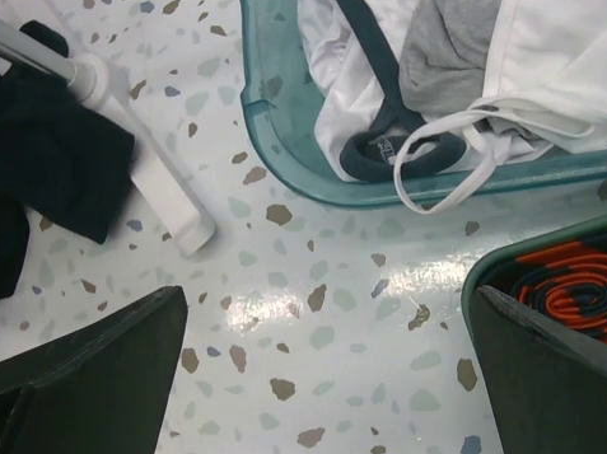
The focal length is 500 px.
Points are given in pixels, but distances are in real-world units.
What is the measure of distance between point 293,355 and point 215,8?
300mm

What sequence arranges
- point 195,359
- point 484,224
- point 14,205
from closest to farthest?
point 484,224 < point 195,359 < point 14,205

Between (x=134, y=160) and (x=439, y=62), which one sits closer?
(x=439, y=62)

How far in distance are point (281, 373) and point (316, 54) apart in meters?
0.225

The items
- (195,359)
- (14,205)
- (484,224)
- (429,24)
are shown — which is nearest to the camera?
(429,24)

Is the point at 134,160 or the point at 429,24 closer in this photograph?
the point at 429,24

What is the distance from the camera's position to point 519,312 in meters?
0.115

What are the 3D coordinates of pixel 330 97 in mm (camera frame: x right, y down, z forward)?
(18, -86, 333)

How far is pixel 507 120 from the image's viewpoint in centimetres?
27.8

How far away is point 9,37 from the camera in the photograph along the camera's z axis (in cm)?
36.2

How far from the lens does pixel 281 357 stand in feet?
1.187

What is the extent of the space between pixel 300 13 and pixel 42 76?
0.665 feet

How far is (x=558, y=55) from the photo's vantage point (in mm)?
268

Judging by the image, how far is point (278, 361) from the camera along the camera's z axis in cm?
36.2

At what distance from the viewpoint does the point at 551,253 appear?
0.836 ft

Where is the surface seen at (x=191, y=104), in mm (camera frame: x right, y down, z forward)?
(-94, -102, 427)

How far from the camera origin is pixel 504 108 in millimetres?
272

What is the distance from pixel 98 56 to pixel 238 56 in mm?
143

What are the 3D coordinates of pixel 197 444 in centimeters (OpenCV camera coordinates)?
(-7.8, 16.1, 36.9)

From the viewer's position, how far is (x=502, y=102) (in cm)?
27.1

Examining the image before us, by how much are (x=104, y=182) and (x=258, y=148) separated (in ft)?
0.527

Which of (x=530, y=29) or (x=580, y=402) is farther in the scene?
(x=530, y=29)

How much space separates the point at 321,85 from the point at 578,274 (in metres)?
0.202
